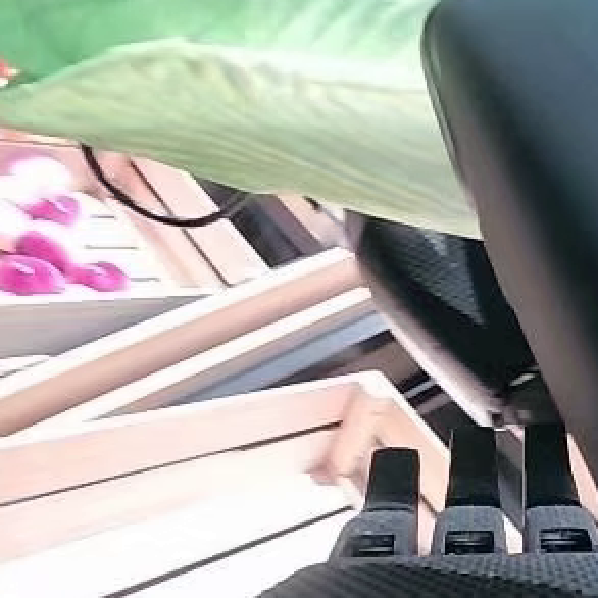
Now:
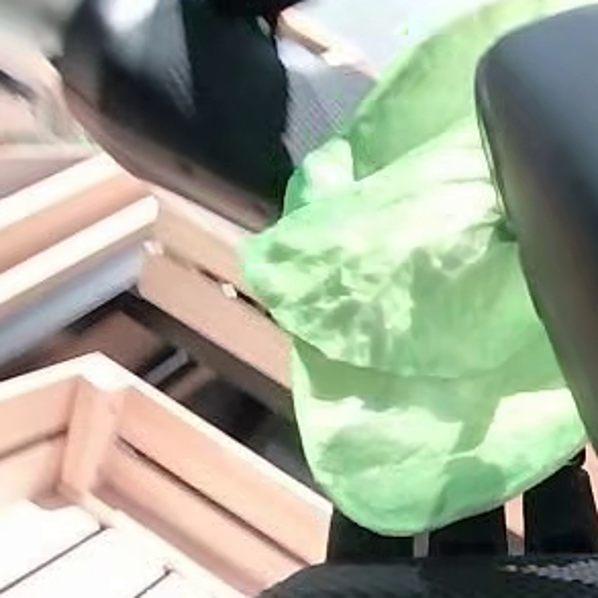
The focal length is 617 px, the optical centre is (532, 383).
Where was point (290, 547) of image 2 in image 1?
hidden
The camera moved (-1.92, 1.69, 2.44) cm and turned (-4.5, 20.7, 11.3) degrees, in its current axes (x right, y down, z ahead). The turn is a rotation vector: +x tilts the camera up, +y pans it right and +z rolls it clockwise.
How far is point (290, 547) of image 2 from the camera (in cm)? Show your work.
In image 1: hidden, so can't triangulate
Estimated depth ≈ 53.1 cm
